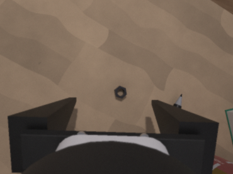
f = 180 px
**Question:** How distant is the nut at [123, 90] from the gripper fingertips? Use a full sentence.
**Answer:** Measured at the fingertips, my distance to the nut at [123, 90] is 3.2 centimetres.

